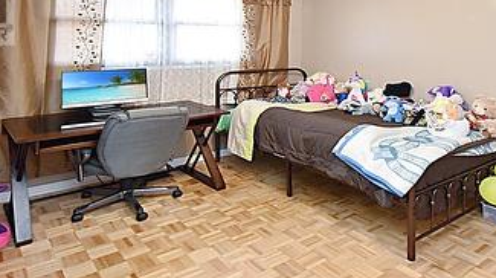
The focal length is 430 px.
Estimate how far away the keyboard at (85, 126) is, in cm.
311.1
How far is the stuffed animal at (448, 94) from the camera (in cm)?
368.6
